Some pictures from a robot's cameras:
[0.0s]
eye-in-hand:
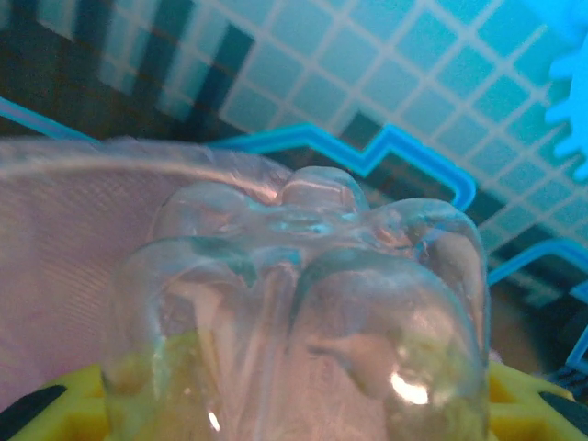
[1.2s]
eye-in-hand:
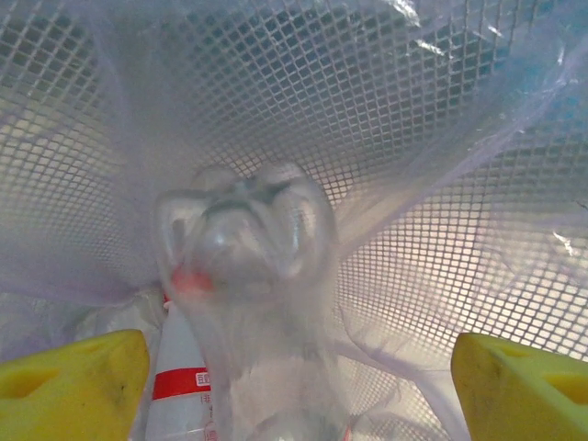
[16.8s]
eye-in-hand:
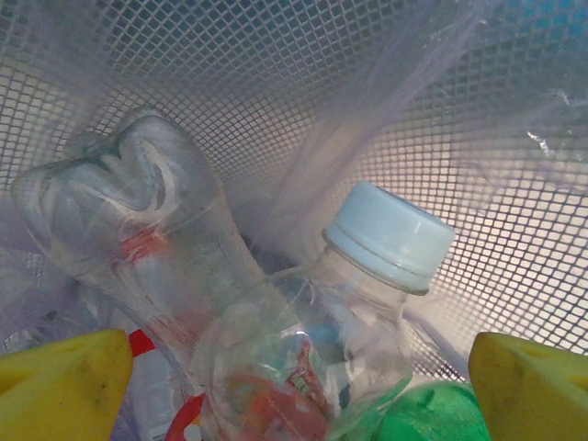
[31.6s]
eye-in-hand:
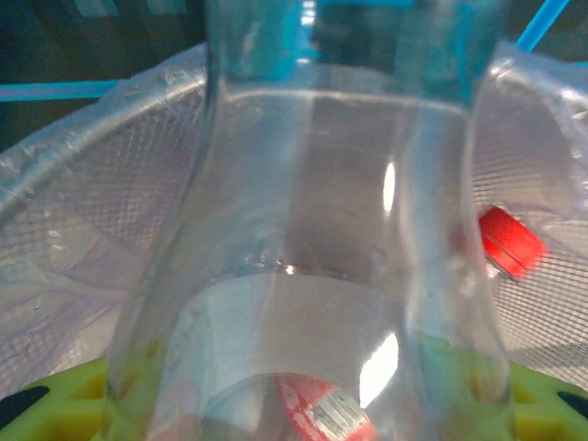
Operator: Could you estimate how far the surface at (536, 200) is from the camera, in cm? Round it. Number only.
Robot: 14
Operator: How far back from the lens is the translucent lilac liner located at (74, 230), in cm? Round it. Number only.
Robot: 12
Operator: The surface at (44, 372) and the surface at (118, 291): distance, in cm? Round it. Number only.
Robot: 3
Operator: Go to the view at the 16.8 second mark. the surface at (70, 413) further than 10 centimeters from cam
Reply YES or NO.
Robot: NO
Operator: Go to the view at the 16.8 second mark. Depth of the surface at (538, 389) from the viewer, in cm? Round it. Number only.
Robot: 7
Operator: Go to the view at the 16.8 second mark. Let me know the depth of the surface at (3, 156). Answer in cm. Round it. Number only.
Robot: 26
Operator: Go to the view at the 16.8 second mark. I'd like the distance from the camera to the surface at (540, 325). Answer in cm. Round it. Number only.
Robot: 34
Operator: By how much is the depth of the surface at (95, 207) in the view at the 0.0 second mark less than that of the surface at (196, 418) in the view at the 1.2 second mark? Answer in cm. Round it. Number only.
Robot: 7
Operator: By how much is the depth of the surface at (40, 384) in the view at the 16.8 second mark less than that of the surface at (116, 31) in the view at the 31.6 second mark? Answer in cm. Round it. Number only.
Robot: 17
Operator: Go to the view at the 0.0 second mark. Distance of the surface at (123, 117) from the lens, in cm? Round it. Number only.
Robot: 28
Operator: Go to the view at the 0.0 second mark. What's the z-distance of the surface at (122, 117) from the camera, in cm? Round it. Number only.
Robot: 28
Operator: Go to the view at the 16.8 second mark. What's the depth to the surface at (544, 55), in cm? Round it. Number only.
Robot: 28
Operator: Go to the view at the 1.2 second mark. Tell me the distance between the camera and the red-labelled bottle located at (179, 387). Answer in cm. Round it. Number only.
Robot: 20
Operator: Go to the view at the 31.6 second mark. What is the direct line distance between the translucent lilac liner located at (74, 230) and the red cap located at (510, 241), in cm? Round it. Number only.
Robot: 16
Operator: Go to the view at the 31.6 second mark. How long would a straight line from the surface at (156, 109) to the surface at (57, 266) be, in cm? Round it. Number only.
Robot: 6
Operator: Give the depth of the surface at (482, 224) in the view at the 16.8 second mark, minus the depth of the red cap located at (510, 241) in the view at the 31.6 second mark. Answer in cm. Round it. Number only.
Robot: 21
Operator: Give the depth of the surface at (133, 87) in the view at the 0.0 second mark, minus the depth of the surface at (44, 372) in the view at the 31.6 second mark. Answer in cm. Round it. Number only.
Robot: 14
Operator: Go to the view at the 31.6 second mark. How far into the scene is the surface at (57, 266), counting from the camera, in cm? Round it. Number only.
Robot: 12
